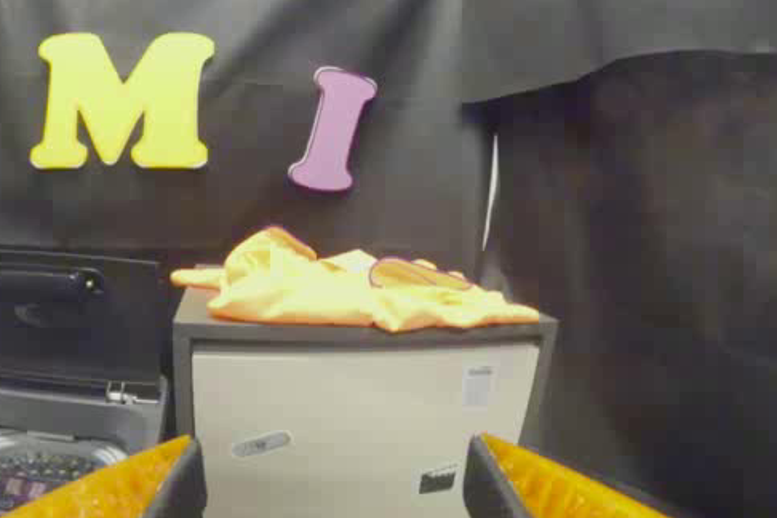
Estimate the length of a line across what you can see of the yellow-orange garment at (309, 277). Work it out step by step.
True size: about 35.8 cm
Endpoints: (193, 269), (496, 291)
Size in the image = sqrt((496 - 193)^2 + (291 - 269)^2) = 304 px
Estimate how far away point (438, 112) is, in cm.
110.5
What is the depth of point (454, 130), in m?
1.107
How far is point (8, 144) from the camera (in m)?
0.869
